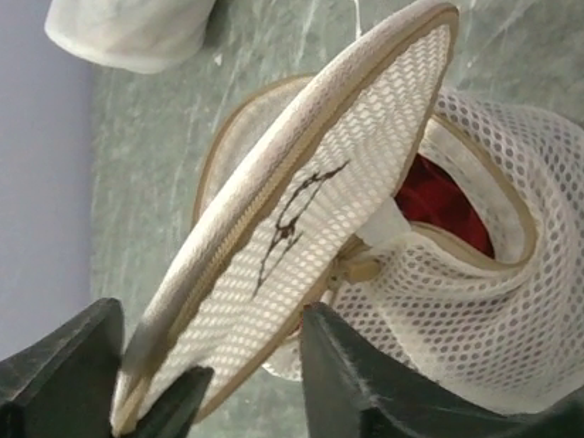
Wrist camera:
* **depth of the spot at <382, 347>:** 26.4 cm.
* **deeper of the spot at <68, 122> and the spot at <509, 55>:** The spot at <68, 122>.
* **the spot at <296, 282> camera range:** 20.9 cm.
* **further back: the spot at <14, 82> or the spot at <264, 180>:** The spot at <14, 82>.
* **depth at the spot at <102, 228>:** 77.8 cm.
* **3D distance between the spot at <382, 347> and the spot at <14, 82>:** 71.7 cm.
